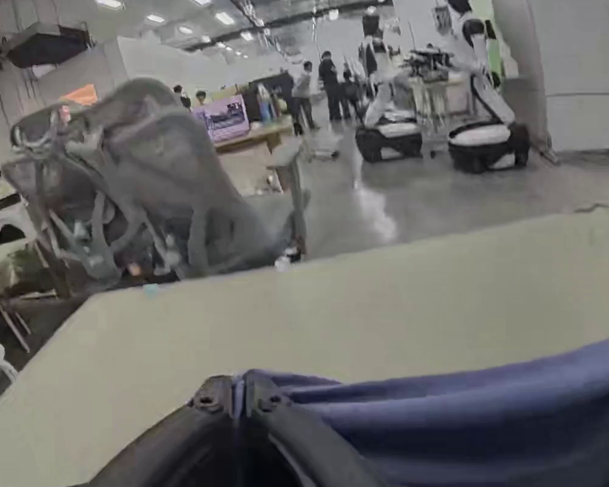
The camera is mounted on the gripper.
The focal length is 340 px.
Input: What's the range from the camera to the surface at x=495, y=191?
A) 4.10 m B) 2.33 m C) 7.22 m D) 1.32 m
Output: B
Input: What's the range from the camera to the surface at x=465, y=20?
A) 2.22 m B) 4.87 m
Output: A
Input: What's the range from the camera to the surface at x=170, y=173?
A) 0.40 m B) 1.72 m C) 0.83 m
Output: C
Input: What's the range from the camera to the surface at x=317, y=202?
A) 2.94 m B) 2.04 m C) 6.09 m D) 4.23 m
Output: A
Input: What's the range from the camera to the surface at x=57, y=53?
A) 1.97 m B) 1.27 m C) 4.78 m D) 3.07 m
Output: C
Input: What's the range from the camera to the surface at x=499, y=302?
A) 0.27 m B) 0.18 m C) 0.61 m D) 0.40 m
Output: C
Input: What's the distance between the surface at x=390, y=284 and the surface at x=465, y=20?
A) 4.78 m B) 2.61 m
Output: B
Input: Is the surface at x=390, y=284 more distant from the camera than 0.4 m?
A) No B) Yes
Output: B
